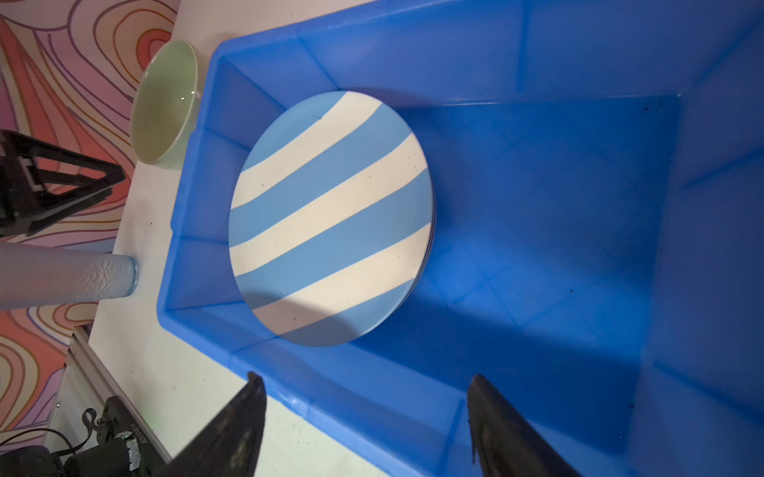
Taking x to grow rightward, would the offset dx = x_centre - x_object for the blue plastic bin seen at <582, 113> be positive or negative? negative
Sweeping sideways from the photo's centre, which direction gets you to the edge without ever passing the blue plastic bin seen at <582, 113>, right or left? left
